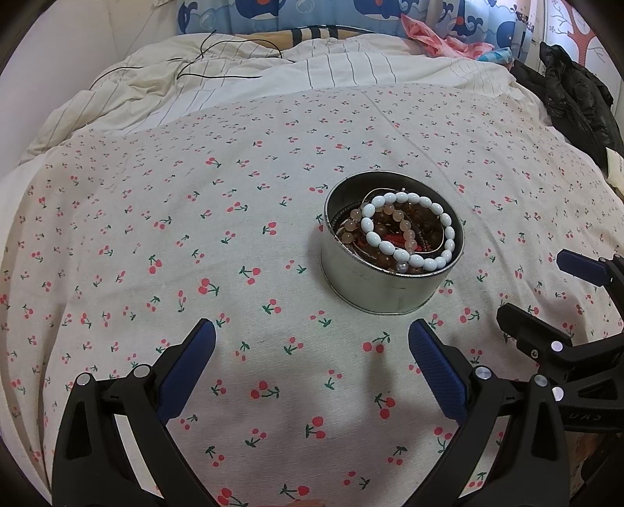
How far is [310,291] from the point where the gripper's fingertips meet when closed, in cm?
3.5

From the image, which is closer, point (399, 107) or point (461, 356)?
point (461, 356)

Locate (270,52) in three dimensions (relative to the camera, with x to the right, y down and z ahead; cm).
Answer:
(-14.2, -70.9, 61.2)

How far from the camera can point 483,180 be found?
219mm

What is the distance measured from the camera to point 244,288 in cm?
16.6

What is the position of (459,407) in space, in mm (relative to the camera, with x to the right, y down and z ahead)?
(48, 49, 55)

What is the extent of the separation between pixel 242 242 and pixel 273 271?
0.038 m

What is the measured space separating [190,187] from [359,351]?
0.742 ft

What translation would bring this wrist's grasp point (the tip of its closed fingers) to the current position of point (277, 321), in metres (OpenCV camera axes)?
(-0.021, 0.009, 0.022)

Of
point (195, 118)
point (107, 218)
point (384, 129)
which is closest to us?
point (107, 218)

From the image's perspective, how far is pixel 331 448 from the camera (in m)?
0.101

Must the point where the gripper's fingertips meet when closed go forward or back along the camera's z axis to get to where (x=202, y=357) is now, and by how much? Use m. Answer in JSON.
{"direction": "back", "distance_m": 0.038}

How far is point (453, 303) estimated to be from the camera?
15.3 cm

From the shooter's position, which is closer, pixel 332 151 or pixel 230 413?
pixel 230 413

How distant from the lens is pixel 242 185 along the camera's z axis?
0.758 feet

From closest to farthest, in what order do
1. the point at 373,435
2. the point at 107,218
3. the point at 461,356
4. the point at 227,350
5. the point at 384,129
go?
the point at 461,356
the point at 373,435
the point at 227,350
the point at 107,218
the point at 384,129

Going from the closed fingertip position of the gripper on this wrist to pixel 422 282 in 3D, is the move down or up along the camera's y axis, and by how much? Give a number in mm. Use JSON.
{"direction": "up", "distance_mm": 19}

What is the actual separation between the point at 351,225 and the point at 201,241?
12.5 cm

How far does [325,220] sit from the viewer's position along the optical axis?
0.470 feet

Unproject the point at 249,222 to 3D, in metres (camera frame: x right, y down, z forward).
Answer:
(-0.052, -0.028, 0.199)

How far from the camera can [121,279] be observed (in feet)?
0.569

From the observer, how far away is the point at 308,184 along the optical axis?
0.229 meters

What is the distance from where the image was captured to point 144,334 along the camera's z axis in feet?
0.500

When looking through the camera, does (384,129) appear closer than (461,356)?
No

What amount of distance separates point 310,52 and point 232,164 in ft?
2.103

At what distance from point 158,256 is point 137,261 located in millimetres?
25

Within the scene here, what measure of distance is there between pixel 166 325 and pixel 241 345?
0.067 meters
